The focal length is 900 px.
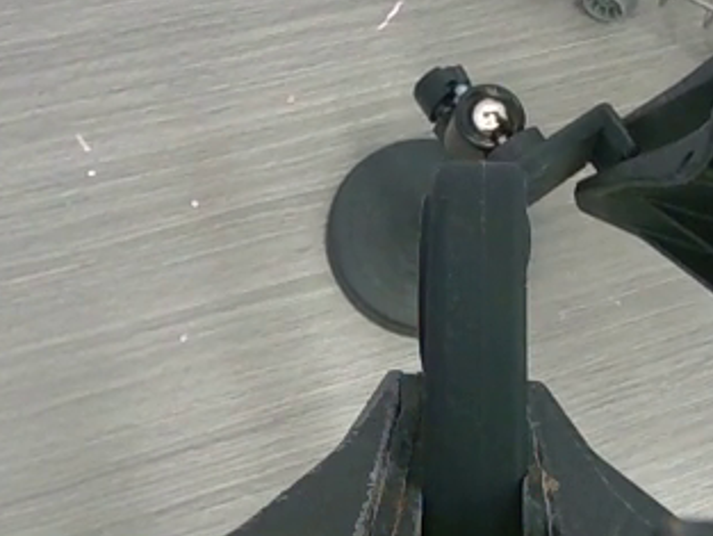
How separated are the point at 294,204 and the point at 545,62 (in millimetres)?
173

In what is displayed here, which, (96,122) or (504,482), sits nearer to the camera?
(504,482)

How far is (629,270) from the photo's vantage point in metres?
0.500

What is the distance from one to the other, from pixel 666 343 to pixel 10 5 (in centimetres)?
40.9

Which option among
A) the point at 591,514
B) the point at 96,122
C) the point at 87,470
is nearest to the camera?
the point at 591,514

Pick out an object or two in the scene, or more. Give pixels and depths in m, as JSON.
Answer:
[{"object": "phone", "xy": [474, 509], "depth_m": 0.098}]

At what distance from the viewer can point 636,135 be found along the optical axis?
0.318 m

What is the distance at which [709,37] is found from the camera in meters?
0.539

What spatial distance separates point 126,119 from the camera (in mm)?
508

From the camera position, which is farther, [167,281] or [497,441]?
[167,281]

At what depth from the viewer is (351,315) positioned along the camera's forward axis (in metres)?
0.488

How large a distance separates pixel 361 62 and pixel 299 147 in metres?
0.063

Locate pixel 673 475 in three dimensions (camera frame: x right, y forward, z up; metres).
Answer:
(0.175, 0.474, -0.115)

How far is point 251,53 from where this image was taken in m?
0.521

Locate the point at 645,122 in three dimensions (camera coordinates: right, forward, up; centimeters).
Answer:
(10.4, 31.3, 5.3)

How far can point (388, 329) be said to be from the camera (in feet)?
1.592

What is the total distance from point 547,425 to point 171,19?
18.04 inches

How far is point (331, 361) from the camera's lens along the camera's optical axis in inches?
18.96
